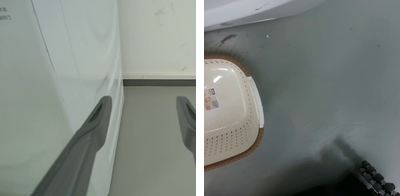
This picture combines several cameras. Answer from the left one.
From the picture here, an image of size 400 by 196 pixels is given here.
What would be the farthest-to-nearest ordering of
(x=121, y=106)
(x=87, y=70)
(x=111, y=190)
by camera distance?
1. (x=121, y=106)
2. (x=111, y=190)
3. (x=87, y=70)

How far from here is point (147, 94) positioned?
0.805 m

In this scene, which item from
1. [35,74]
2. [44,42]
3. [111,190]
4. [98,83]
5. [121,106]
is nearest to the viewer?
[44,42]

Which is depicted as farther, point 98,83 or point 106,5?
point 106,5

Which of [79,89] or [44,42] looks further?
[79,89]

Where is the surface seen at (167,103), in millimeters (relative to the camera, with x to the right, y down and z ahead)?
(324, 26, 731)

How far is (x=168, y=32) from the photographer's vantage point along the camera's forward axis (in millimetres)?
666

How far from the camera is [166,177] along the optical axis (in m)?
0.471

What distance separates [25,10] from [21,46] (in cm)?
3.5

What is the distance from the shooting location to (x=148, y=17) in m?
0.660

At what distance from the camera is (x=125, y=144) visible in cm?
60.5

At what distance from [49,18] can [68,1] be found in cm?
5.6

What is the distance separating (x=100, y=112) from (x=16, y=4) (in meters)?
0.118

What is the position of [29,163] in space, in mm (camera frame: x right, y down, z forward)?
(-113, 111, 315)

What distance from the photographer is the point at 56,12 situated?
182 millimetres

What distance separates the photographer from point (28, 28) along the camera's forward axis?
157 mm

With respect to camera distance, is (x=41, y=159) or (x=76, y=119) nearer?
(x=76, y=119)

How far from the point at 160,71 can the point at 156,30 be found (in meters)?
0.207

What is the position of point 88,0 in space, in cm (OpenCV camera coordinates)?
(-1.6, -16.5, 28.1)

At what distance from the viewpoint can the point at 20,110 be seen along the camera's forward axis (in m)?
0.229

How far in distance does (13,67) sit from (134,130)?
21.13 inches

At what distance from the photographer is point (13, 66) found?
0.615 feet

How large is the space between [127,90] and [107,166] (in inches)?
19.30
